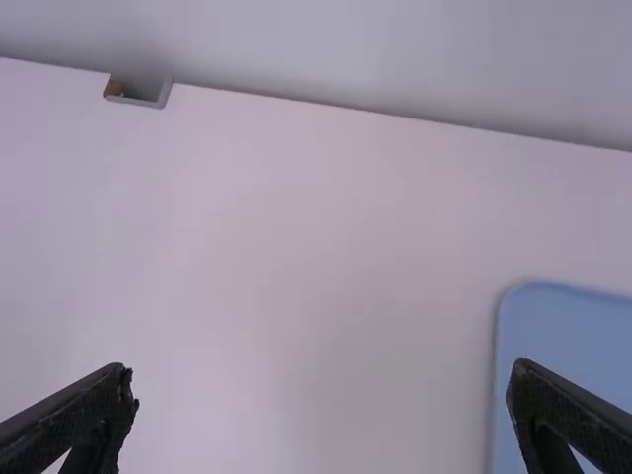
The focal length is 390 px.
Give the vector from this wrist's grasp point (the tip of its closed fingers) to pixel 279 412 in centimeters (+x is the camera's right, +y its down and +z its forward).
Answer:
(-2.9, 9.5, 19.8)

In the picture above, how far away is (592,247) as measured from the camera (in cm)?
33.2

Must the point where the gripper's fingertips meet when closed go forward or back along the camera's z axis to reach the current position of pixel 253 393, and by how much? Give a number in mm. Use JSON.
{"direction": "forward", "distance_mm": 202}

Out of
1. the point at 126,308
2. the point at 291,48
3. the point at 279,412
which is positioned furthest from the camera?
the point at 291,48

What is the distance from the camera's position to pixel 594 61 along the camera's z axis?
301 mm

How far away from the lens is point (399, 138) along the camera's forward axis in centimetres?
36.7

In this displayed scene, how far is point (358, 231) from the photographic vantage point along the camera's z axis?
0.337 metres

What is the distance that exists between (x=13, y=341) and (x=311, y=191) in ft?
0.900

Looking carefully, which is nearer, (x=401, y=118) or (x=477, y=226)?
(x=477, y=226)

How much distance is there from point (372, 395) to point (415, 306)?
0.255 feet

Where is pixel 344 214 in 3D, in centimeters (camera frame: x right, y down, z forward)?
(2.4, -2.4, 34.2)

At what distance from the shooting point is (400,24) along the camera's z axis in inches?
12.02

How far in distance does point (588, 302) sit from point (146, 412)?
361mm

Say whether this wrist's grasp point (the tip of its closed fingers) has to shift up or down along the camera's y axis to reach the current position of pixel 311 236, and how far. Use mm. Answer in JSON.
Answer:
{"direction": "up", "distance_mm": 39}

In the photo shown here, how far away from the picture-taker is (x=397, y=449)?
0.933ft

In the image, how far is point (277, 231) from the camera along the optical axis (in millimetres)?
338

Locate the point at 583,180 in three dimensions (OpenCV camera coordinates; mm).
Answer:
(244, -56, 352)

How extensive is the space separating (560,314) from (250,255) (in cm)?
25.9

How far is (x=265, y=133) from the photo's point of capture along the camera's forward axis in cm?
36.9

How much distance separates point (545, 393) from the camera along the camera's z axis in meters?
0.079

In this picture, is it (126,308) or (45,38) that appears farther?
(45,38)

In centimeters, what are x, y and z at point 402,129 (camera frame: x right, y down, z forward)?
(8.1, -10.7, 36.9)

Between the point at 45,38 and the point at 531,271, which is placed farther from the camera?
the point at 45,38

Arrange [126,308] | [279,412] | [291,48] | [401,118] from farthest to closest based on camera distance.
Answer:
[401,118]
[291,48]
[126,308]
[279,412]

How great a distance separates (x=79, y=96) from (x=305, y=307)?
0.310 m

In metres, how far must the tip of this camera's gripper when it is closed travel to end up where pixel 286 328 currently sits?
0.222

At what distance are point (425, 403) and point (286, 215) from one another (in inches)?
7.43
